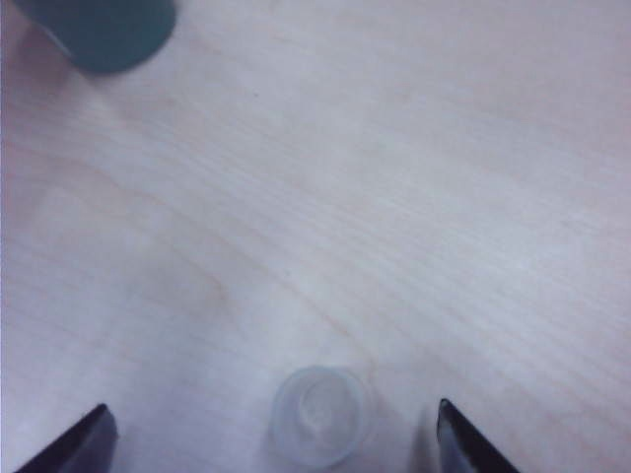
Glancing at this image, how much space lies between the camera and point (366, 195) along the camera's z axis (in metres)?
0.137

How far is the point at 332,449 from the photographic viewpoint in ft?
0.378

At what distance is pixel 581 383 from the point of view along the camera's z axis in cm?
11.1

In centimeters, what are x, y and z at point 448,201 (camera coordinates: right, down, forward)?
(3.7, -1.0, 13.2)

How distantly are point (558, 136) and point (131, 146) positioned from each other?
0.138 meters

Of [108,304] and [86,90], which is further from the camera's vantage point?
[86,90]

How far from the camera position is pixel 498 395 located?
11.3 cm

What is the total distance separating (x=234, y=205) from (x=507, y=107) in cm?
9.0

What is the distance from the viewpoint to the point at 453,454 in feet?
0.291

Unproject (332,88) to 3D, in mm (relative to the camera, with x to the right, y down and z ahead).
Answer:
(4, -50, 151)

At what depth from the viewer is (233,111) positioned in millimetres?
154

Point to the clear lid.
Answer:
[321, 414]

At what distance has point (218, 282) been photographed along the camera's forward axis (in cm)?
13.5

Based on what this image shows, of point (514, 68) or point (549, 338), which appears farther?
point (514, 68)

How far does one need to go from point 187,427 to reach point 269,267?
0.160 ft

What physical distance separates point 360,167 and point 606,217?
70 mm

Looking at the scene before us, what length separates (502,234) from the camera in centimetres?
12.6

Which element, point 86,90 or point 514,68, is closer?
point 514,68
